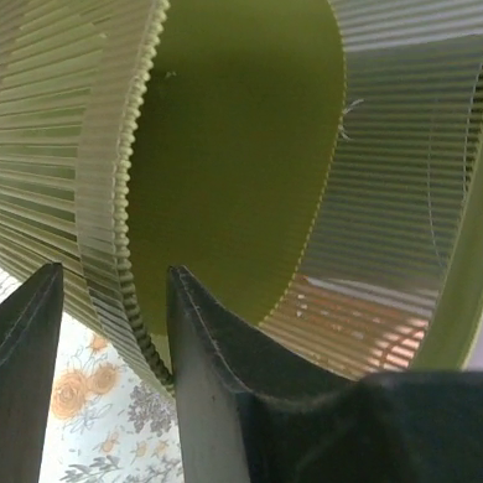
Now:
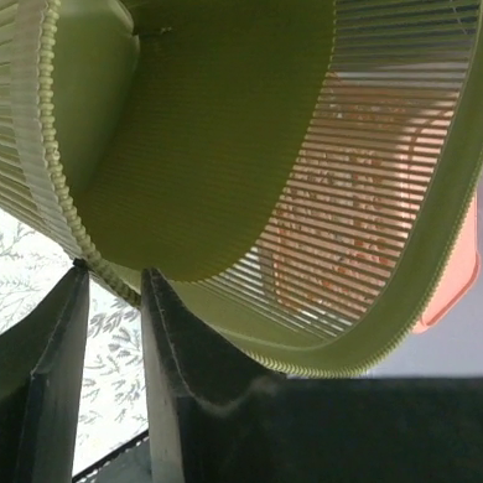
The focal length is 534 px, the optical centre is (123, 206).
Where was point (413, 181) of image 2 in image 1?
hidden
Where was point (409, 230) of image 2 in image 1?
hidden
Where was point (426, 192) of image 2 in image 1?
hidden
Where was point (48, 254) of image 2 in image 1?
hidden
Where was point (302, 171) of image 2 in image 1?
hidden
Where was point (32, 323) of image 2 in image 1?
on the gripper
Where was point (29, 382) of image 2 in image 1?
on the gripper
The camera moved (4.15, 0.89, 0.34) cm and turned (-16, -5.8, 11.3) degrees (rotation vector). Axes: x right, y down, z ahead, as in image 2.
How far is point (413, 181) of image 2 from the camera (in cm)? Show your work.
Same point in image 1: hidden, so can't triangulate
Depth: about 28.3 cm
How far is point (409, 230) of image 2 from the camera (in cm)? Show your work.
Same point in image 1: hidden, so can't triangulate
Depth: about 27.1 cm
